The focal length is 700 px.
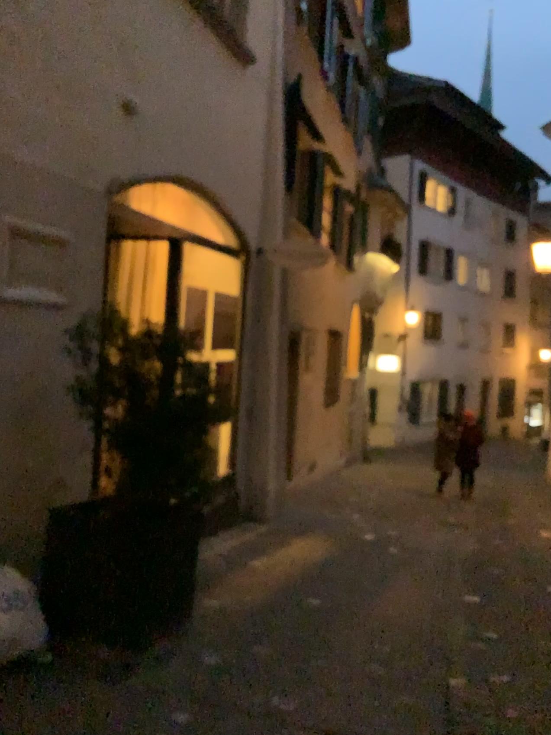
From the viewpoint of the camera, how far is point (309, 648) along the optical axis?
11.9ft

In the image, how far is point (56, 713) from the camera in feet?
8.96

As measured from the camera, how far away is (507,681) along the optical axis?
3469 mm

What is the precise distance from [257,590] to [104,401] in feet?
5.54

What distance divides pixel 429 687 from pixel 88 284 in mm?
2725

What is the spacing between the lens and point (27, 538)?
12.1 ft

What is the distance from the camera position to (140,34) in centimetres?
426

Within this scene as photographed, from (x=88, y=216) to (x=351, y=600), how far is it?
9.35 ft

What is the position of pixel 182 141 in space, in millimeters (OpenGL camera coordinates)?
(-639, 1555, -4799)

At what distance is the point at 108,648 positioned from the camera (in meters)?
3.33

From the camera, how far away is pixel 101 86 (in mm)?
3918

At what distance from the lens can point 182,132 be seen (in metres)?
4.79

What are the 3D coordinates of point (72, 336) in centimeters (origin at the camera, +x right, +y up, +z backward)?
(-108, 16, -375)

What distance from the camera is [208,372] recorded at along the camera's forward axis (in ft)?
12.8

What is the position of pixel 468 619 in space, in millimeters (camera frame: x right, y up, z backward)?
(1191, -1552, -4390)

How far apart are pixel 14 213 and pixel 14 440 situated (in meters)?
1.10

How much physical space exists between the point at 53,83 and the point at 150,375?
1542 mm
